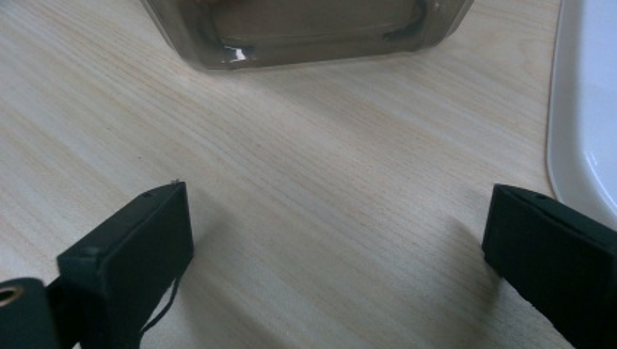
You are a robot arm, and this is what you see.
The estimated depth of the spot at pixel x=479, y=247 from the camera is 9.8 cm.
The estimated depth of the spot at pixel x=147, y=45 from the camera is 14.0 cm.
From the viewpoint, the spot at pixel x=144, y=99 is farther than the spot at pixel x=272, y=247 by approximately 2.7 cm.
